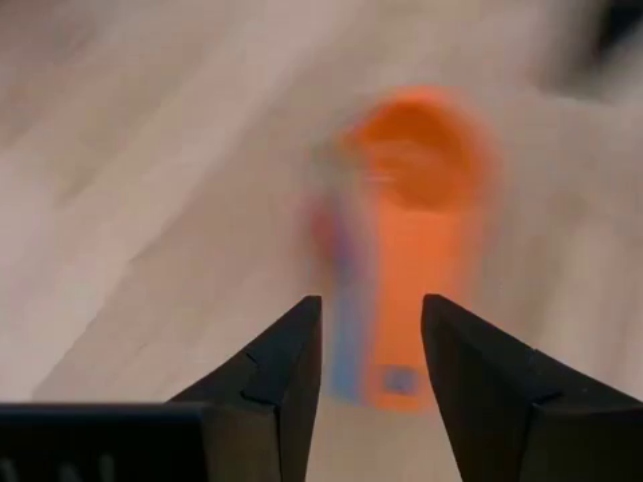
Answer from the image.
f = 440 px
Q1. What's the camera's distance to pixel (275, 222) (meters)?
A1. 0.231

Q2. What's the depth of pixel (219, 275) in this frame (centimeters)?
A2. 21.5

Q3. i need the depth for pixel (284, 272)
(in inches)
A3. 8.7

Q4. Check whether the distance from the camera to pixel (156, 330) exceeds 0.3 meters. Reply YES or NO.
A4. NO

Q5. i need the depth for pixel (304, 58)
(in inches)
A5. 11.0

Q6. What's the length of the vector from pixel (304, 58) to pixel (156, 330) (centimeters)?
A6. 18.8

